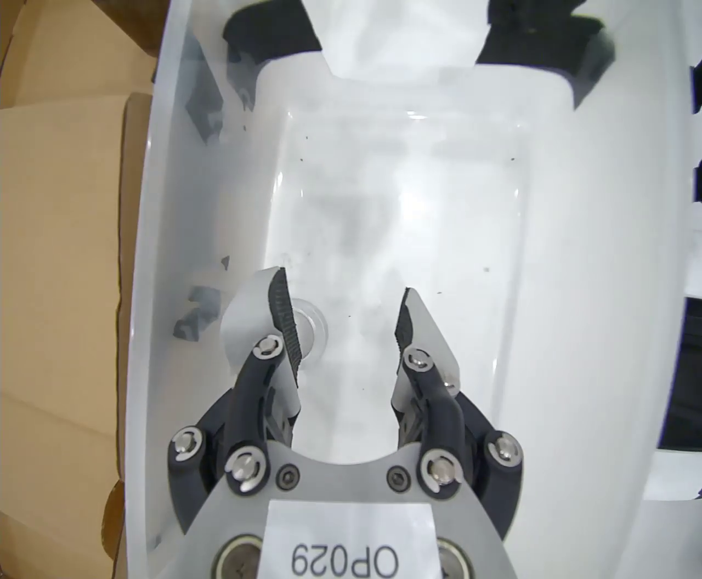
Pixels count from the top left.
range to pixel (472,460): 0.068 m
depth of pixel (82,158): 0.143 m
pixel (95,182) depth value: 0.144 m
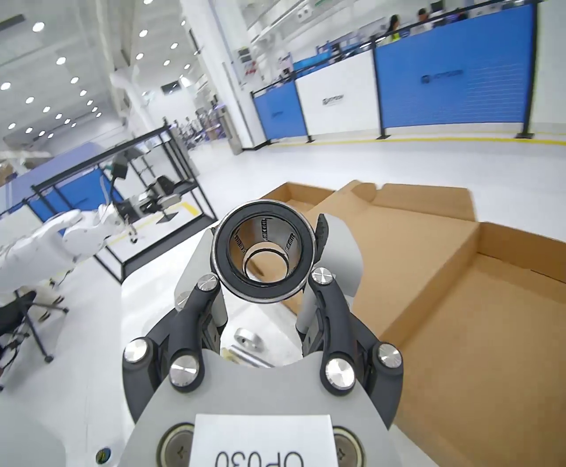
range to pixel (202,26): 3.638 m
depth of pixel (351,66): 2.782 m
pixel (383,124) depth value: 2.907 m
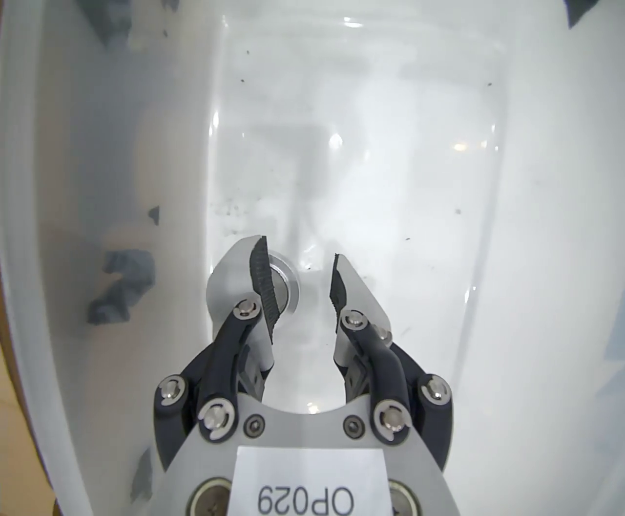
range to pixel (548,103): 0.128 m
depth of pixel (212,362): 0.071 m
pixel (283,7) depth value: 0.123 m
